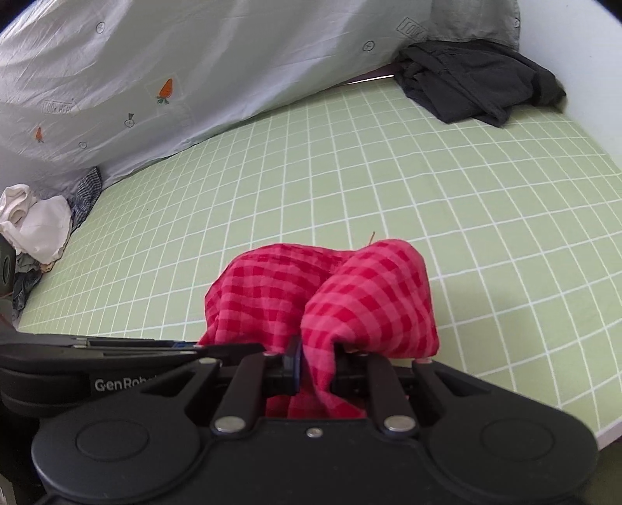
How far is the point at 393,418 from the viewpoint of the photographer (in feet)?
0.181

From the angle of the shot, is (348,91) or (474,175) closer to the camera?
(474,175)

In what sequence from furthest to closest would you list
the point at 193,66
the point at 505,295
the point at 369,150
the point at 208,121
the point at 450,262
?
the point at 208,121
the point at 193,66
the point at 369,150
the point at 450,262
the point at 505,295

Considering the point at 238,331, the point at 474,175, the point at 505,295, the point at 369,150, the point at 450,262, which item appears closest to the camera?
the point at 238,331

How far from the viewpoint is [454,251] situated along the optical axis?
24.8cm

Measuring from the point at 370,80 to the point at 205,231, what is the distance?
466 millimetres

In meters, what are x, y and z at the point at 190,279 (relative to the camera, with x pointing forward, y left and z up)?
(0.327, 0.155, -0.014)

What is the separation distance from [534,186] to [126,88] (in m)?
0.752

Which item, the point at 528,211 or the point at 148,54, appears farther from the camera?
the point at 148,54

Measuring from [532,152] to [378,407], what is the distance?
407 millimetres

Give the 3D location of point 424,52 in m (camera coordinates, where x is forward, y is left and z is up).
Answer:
(0.395, -0.199, 0.399)

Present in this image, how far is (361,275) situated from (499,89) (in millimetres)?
447

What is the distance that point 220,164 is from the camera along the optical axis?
46.8cm

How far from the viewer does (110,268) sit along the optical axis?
408 millimetres

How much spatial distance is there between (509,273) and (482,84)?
338 millimetres

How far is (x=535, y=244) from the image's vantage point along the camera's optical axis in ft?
0.731

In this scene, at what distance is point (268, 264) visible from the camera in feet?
0.561

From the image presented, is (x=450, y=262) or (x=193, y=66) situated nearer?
(x=450, y=262)

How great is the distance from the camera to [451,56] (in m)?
0.367

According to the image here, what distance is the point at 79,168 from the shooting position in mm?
602

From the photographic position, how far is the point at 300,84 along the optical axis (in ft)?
1.561

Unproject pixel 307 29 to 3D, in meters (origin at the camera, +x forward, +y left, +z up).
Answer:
(0.387, 0.019, 0.432)

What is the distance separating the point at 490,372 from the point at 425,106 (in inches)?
16.11
